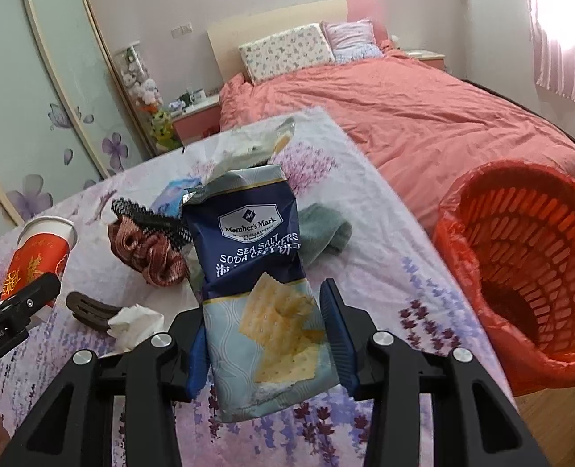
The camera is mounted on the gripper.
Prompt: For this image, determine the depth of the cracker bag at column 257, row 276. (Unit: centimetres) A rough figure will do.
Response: It's roughly 10 centimetres from the lens.

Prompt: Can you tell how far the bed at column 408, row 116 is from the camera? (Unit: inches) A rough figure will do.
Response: Roughly 37 inches from the viewpoint.

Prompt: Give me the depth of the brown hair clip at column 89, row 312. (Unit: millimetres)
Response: Maybe 214 millimetres.

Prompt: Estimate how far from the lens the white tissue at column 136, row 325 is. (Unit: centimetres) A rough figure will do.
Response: It's 15 centimetres away.

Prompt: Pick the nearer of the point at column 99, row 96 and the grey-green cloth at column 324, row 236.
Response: The grey-green cloth at column 324, row 236 is closest.

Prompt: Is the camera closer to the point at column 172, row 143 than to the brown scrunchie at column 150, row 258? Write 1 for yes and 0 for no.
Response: 0

